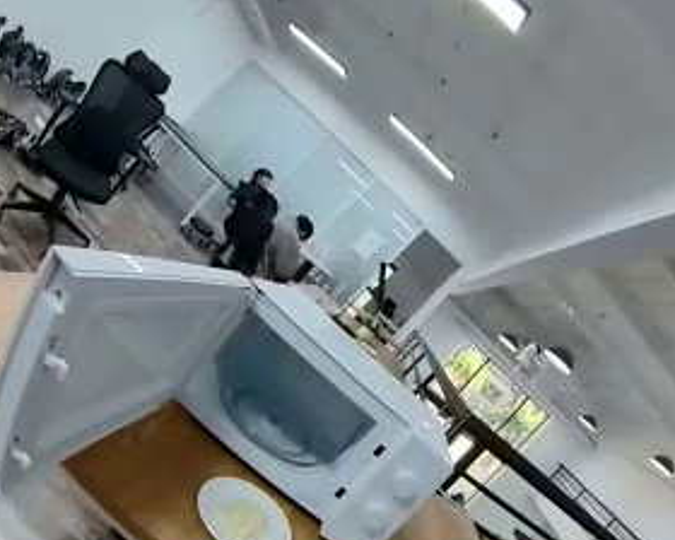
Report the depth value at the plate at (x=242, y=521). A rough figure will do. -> 0.5 m.
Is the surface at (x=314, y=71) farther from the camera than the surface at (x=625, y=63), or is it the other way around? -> The surface at (x=314, y=71).
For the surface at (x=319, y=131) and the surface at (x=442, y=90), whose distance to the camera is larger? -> The surface at (x=319, y=131).
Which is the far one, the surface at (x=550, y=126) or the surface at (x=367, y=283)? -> The surface at (x=367, y=283).
